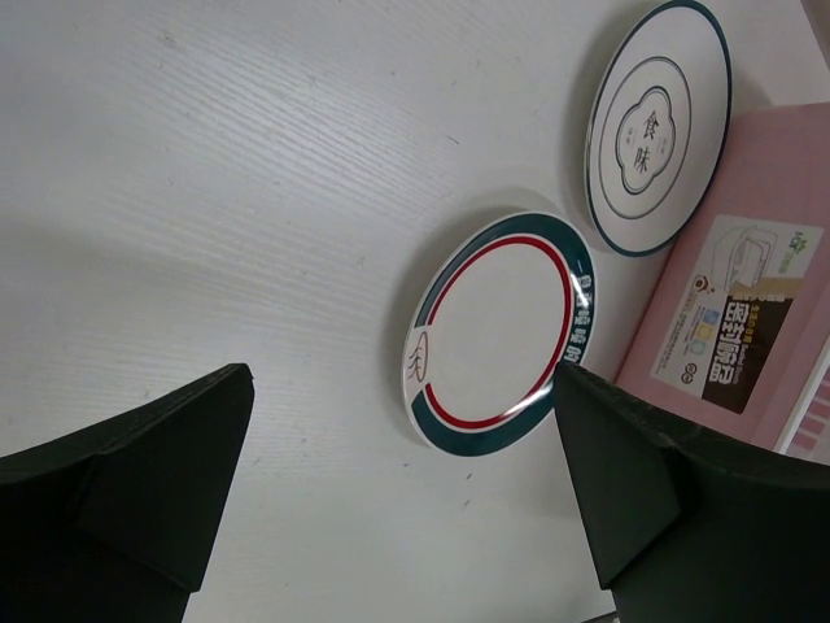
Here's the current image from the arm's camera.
Prompt: Please check if the label's width goes beyond 20 centimetres.
Response: No

Prompt: Could you estimate how far the label is from the camera in centimetres? Leave out the unit.
Response: 39.4

Prompt: how big is the label lengthwise
Use centimetres. Leave out the unit.
Response: 14.7

